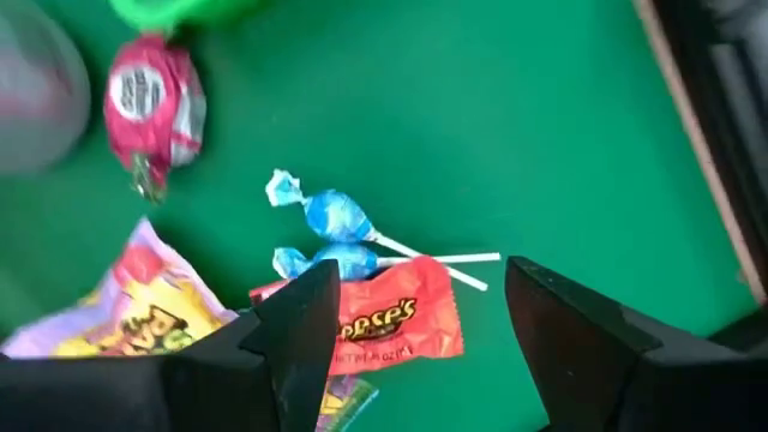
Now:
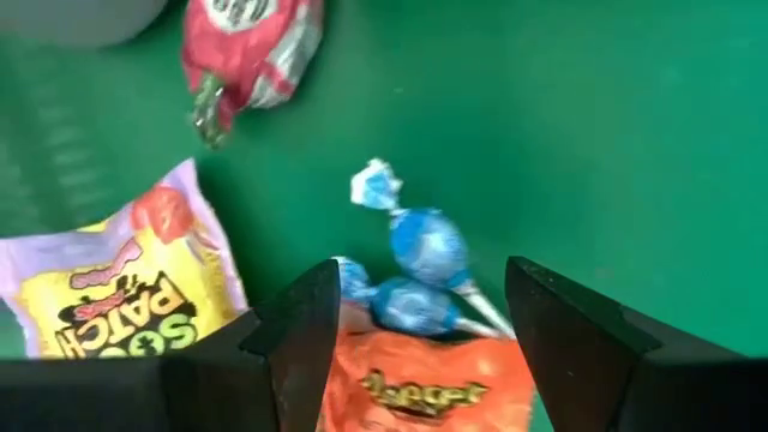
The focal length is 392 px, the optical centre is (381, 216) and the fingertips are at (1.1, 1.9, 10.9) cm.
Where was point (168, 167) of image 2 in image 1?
[129, 231]
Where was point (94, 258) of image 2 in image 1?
[97, 318]
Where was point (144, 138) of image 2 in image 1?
[104, 218]
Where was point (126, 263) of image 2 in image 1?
[123, 311]
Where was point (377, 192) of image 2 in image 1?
[286, 192]
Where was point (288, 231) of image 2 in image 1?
[236, 244]
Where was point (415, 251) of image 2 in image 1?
[324, 221]
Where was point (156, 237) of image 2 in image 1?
[139, 283]
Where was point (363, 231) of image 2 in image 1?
[289, 224]
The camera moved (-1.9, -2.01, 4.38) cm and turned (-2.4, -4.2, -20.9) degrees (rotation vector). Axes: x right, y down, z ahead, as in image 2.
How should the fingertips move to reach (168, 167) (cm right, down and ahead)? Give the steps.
Match in image 1: (129, 231)
Lens distortion: small
Corrected for the turn = (129, 231) rotated by (2.4, 4.2, 20.9) degrees = (180, 132)
Disparity in y = 132 - 167 = -35 px
Pixels from centre = 132 - 216 = -84 px
Depth = (focal length * move down - pixels from centre * move ahead) / disparity = (392 * (-2.01) - (-84) * 4.38) / (-35) = (-787.92 - (-367.92)) / (-35) = -420 / (-35) = 12.0 cm
Right of the camera = (x - centre x) * depth / focal length = (168 - 381) * 12.0 / 392 = -6.5 cm
Down from the camera = (y - centre y) * depth / focal length = (167 - 216) * 12.0 / 392 = -1.5 cm
From the fingertips = (right, down, depth) - fingertips = (-6.5, -1.5, 12.0) - (1.1, 1.9, 10.9) = (-7.6, -3.4, 1.1) cm
Between the fingers? no
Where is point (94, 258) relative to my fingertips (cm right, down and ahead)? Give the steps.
Match in image 1: (97, 318)
Lens distortion: small
Corrected for the turn = (97, 318) rotated by (2.4, 4.2, 20.9) degrees = (126, 200)
Disparity in y = 200 - 258 = -58 px
Pixels from centre = 200 - 216 = -16 px
Depth = (focal length * move down - pixels from centre * move ahead) / disparity = (392 * (-2.01) - (-16) * 4.38) / (-58) = (-787.92 - (-70.08)) / (-58) = -717.84 / (-58) = 12.4 cm
Right of the camera = (x - centre x) * depth / focal length = (94 - 381) * 12.4 / 392 = -9.1 cm
Down from the camera = (y - centre y) * depth / focal length = (258 - 216) * 12.4 / 392 = 1.3 cm
From the fingertips = (right, down, depth) - fingertips = (-9.1, 1.3, 12.4) - (1.1, 1.9, 10.9) = (-10.2, -0.6, 1.5) cm
Between the fingers? no
